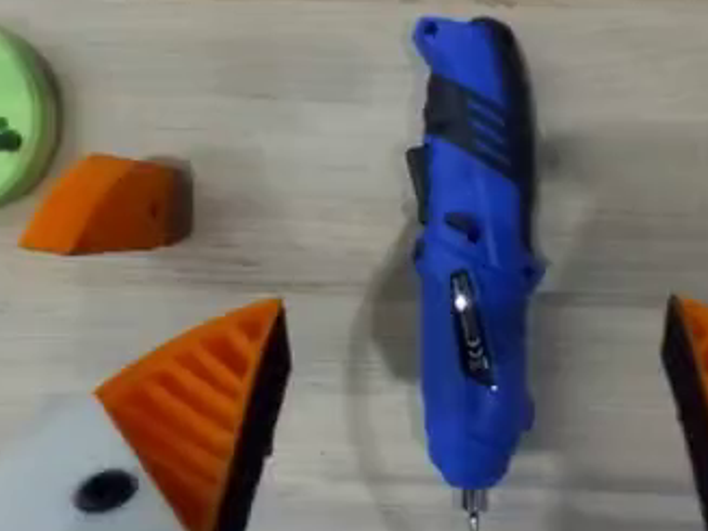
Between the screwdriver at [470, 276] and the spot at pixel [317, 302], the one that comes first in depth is the screwdriver at [470, 276].
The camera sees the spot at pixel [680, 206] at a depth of 352 mm.
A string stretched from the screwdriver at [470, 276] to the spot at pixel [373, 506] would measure 131 mm.
